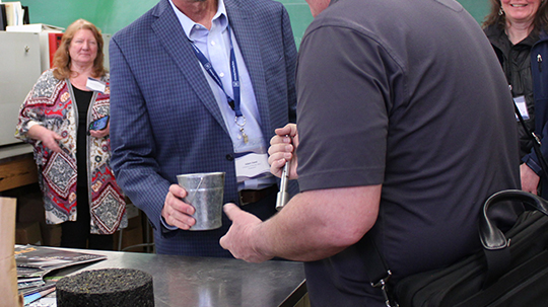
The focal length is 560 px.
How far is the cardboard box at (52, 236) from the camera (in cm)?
345.9
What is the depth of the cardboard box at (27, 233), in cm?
335.2
